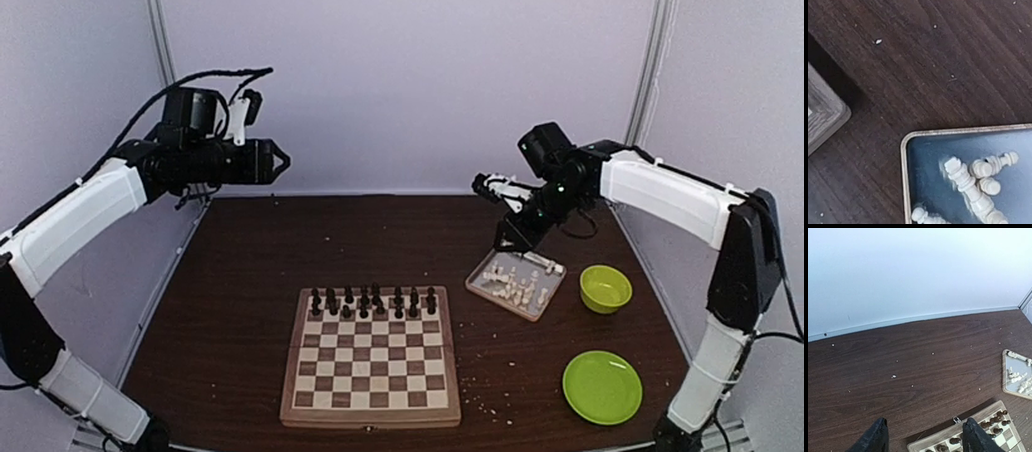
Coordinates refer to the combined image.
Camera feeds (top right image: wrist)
### Estimate depth: the point at (1003, 49).
0.266 meters.

### Any idea how far the point at (856, 116) is from the point at (964, 174)?
0.103 meters.

### Tell me the depth offset from the point at (811, 138) to the point at (820, 1).
0.044 meters.

### what is distance between the point at (811, 138) and the point at (852, 75)
0.067 meters.

### How far would I have to move to get from the point at (1003, 49) to the point at (820, 1) in a straight line?
0.180 meters.

